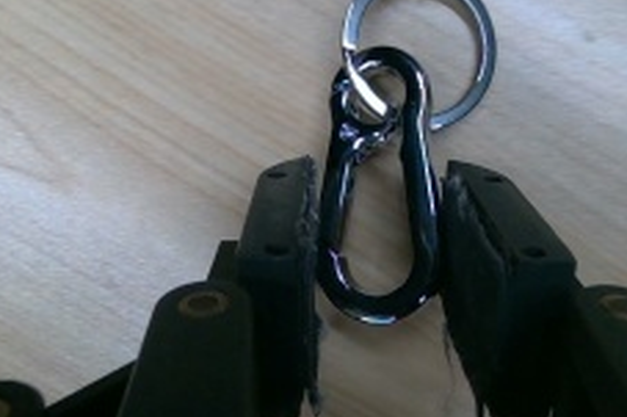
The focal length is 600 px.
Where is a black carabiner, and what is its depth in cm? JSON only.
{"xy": [357, 136], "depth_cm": 9.3}
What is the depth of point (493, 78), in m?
0.115
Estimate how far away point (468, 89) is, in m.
0.114
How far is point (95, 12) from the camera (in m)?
0.112
